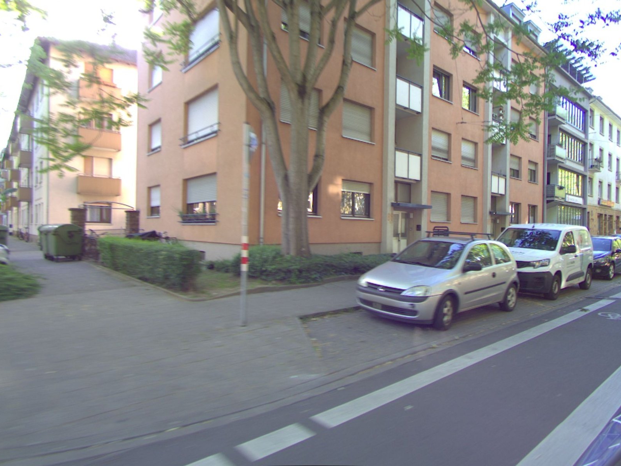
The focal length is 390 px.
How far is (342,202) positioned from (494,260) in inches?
321

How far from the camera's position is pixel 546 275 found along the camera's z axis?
29.0ft

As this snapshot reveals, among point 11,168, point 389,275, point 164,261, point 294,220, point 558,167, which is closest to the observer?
point 389,275

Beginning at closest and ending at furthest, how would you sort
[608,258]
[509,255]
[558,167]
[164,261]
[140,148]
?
[509,255] → [164,261] → [608,258] → [140,148] → [558,167]

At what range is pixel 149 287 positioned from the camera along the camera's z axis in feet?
28.9

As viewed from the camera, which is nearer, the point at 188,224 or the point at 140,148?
the point at 188,224

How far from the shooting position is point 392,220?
613 inches

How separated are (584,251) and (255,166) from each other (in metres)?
9.45

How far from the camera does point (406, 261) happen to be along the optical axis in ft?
22.6

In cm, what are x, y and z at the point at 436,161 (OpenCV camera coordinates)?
(592, -324, 1803)

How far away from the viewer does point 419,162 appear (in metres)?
16.8

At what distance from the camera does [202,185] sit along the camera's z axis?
1407 centimetres

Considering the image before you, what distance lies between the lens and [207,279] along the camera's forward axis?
32.2 feet

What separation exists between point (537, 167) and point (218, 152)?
2338 cm

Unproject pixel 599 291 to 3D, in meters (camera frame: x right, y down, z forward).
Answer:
(7.91, 1.55, 10.45)

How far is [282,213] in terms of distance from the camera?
962 cm

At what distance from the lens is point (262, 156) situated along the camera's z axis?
11723mm

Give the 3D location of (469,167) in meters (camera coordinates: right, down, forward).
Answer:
(8.38, -3.29, 20.11)

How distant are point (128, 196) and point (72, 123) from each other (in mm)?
17878

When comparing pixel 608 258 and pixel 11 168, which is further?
pixel 11 168

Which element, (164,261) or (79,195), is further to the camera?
(79,195)

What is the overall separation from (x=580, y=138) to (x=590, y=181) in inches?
161

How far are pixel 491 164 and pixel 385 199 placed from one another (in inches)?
360
